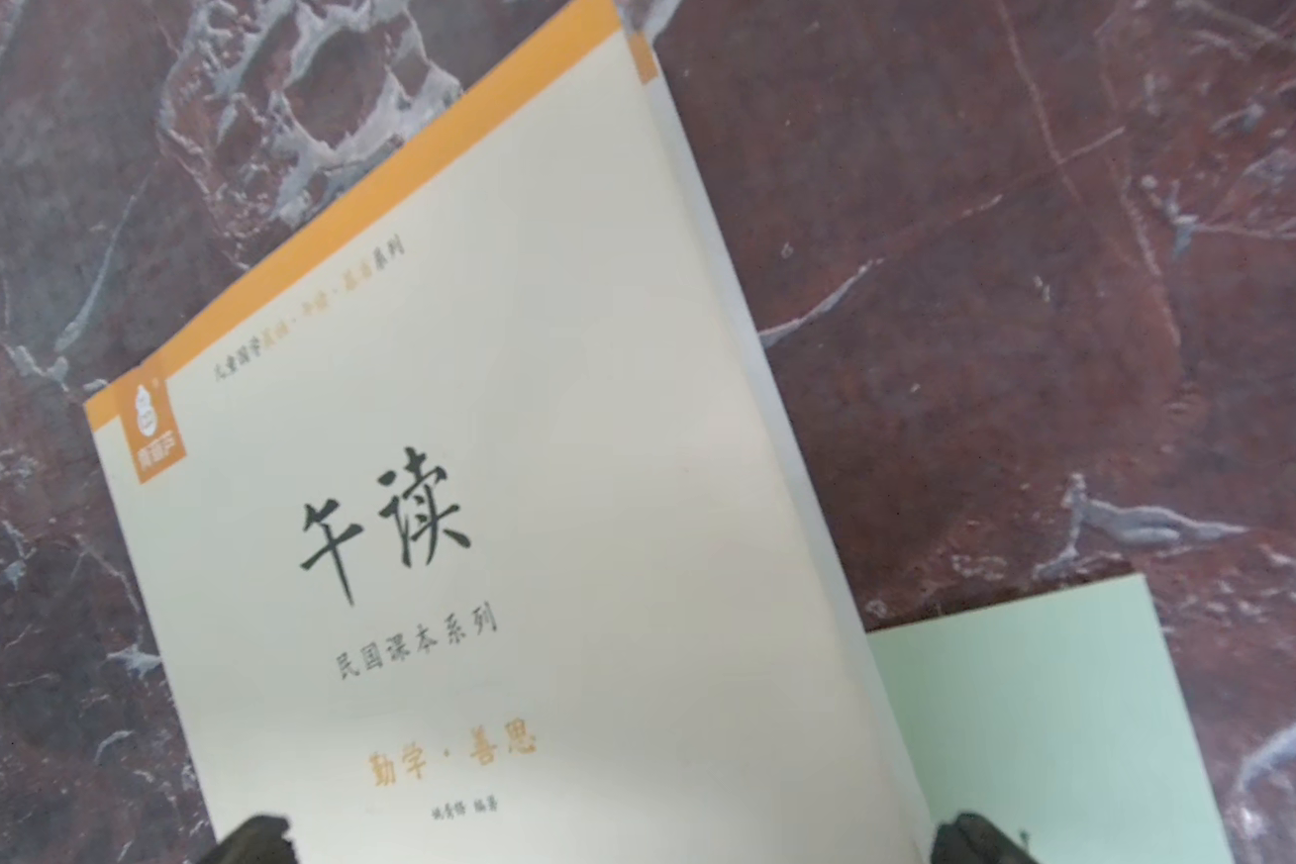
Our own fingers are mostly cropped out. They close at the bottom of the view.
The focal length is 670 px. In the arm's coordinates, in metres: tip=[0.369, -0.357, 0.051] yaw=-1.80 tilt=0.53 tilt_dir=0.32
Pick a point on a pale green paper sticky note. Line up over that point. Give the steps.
Pale green paper sticky note: at (1039, 708)
Spot straight below the gripper: (669, 729)
Gap right in the image: about 0.062 m
Gap up in the image: about 0.011 m
Image right, in the arm's axes = (cos(yaw), sin(yaw)) = (cos(-1.80), sin(-1.80)) = (-0.227, -0.974)
Image up, in the arm's axes = (-sin(yaw), cos(yaw)) = (0.974, -0.227)
Move = gap right * image right + gap up * image up = 0.062 * (-0.227, -0.974) + 0.011 * (0.974, -0.227) = (-0.003, -0.063) m
Goal = tip + move = (0.369, -0.357) + (-0.003, -0.063) = (0.366, -0.420) m
Length of the move = sqrt((-0.003)^2 + (-0.063)^2) = 0.063 m
Lined up to begin with (within 0.02 m)? 0.063 >= 0.02, so no
